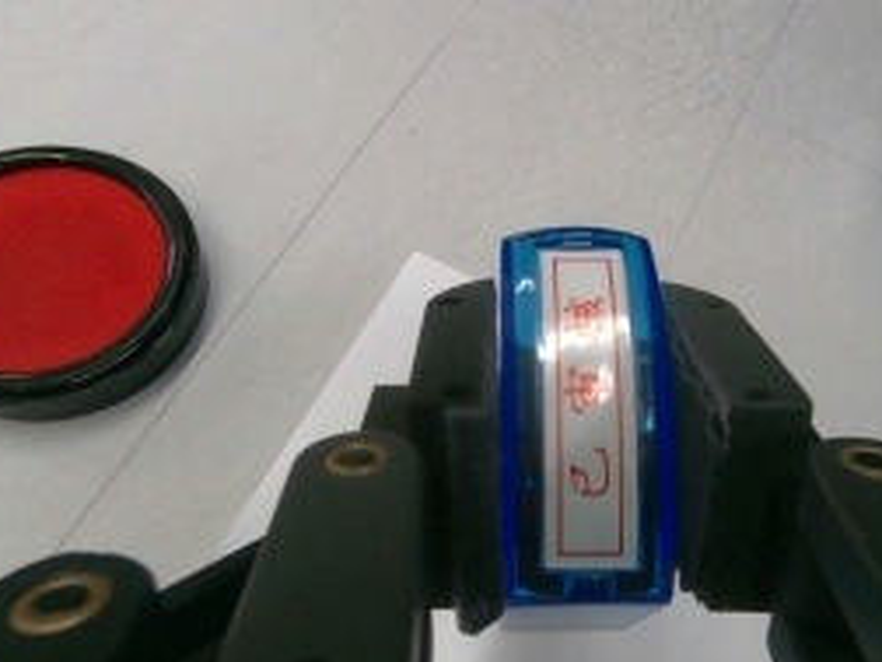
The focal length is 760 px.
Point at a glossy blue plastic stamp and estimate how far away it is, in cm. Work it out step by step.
Position in the image: (586, 341)
Edge pixels: (584, 228), (590, 600)
Span in the image = sqrt((590 - 584)^2 + (600 - 228)^2) = 372 px
Real span: about 4.9 cm
Distance = focal length * real span / span in the image = 760 * 4.9 / 372 = 10.0 cm
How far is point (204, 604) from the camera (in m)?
0.072
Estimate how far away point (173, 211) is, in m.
0.180
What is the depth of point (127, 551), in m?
0.160
